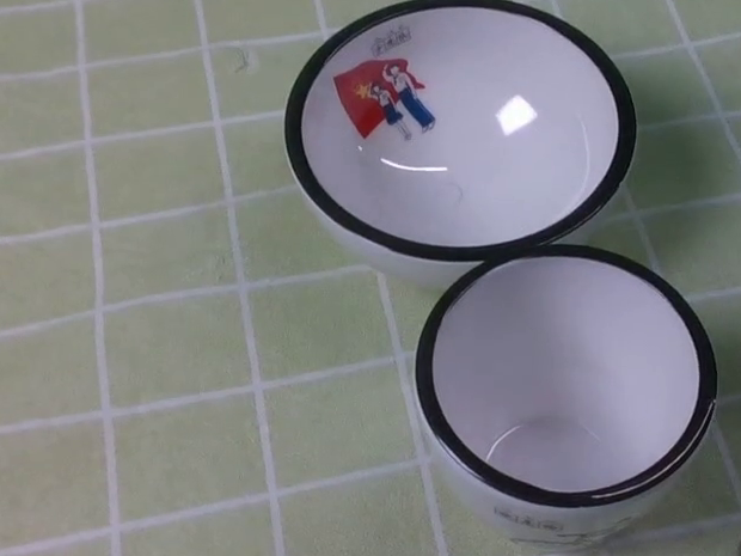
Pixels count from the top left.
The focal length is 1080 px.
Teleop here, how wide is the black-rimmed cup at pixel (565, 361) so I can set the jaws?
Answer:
My estimate is 7.6 cm.
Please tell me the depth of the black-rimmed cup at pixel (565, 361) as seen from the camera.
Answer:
32.6 cm or so.
